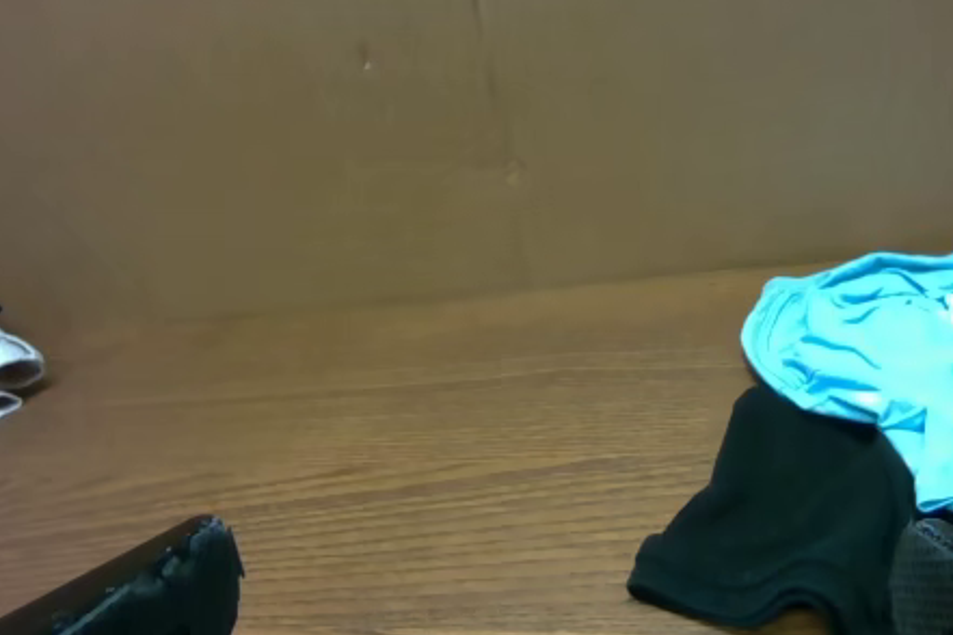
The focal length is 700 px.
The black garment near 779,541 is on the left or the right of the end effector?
right
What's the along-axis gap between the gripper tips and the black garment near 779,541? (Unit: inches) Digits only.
7.1
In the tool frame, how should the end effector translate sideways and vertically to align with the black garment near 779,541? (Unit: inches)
3.9 to the right, 6.6 down
